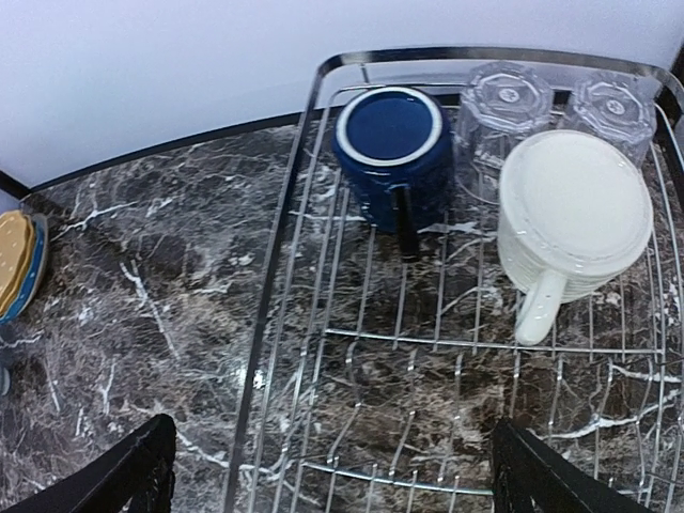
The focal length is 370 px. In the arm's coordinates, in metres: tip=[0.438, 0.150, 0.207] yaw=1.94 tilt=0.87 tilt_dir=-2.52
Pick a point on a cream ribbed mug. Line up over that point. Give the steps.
Cream ribbed mug: pixel (575, 208)
Where the gripper would land: (403, 412)
Offset right in the image ≈ 0.119 m
Offset up in the image ≈ 0.105 m
Image right, in the arm's axes = (cos(yaw), sin(yaw)) = (cos(1.94), sin(1.94)) = (-0.361, 0.933)
Image up, in the arm's axes = (-sin(yaw), cos(yaw)) = (-0.933, -0.361)
Move = offset right * image right + offset up * image up = 0.119 * (-0.361, 0.933) + 0.105 * (-0.933, -0.361) = (-0.141, 0.073) m
Target = tip + move = (0.438, 0.150) + (-0.141, 0.073) = (0.297, 0.223) m
Distance to move = sqrt((-0.141)^2 + 0.073^2) = 0.159 m
Lined up already (within 0.02 m)? 0.159 >= 0.02, so no
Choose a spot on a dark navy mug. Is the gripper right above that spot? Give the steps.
Dark navy mug: pixel (389, 134)
Where the gripper would land: (403, 412)
Offset right in the image ≈ 0.014 m, after correcting for the viewing angle (in raw pixels, the point is left of the landing spot)
Offset up in the image ≈ 0.174 m
Image right, in the arm's axes = (cos(yaw), sin(yaw)) = (cos(1.94), sin(1.94)) = (-0.361, 0.933)
Image up, in the arm's axes = (-sin(yaw), cos(yaw)) = (-0.933, -0.361)
Move = offset right * image right + offset up * image up = 0.014 * (-0.361, 0.933) + 0.174 * (-0.933, -0.361) = (-0.167, -0.050) m
Target = tip + move = (0.438, 0.150) + (-0.167, -0.050) = (0.271, 0.100) m
Distance to move = sqrt((-0.167)^2 + (-0.050)^2) = 0.174 m
Lined up (within 0.02 m)? 0.174 >= 0.02, so no
